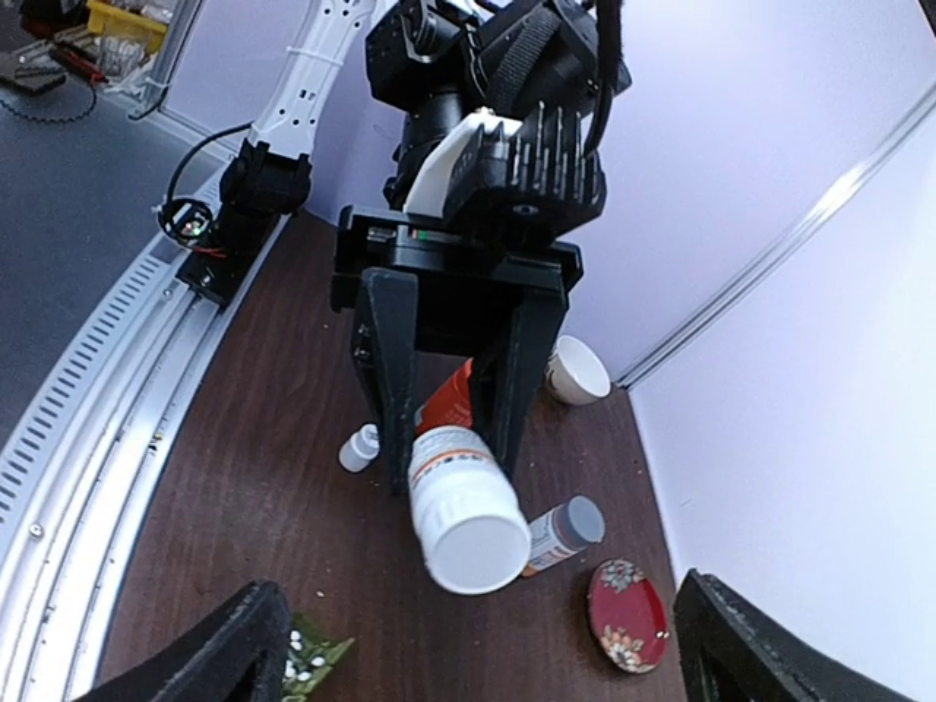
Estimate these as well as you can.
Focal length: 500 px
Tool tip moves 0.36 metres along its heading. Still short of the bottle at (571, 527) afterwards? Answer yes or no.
no
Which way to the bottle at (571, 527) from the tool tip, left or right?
right
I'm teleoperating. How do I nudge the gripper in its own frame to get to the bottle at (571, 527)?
0.089 metres to the right; 0.251 metres down; 0.280 metres forward
